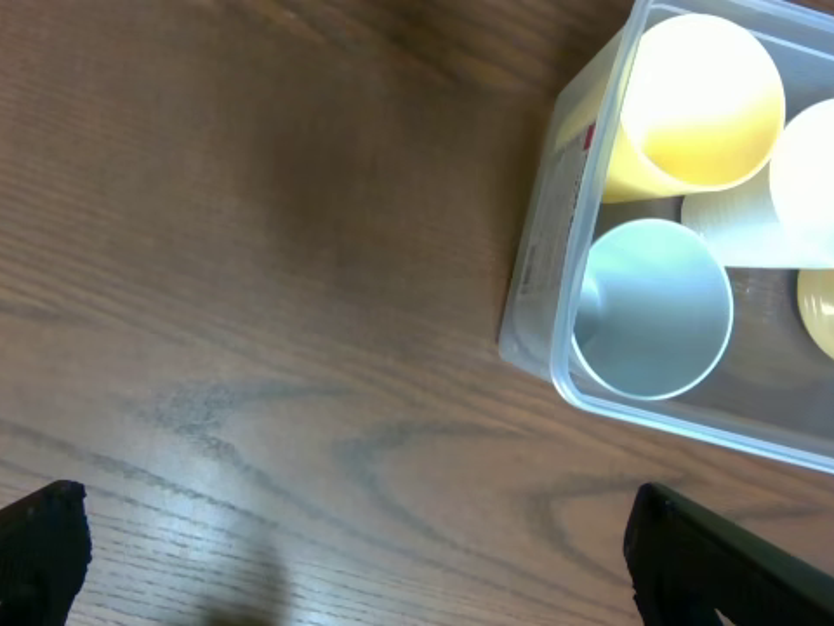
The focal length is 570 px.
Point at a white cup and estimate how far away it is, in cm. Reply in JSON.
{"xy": [810, 216], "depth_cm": 24.7}
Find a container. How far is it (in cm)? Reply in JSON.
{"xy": [784, 407], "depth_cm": 33.8}
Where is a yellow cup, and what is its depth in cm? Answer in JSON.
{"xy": [702, 113], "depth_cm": 26.5}
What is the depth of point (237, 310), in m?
0.305
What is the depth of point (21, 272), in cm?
29.3
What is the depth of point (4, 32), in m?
0.292
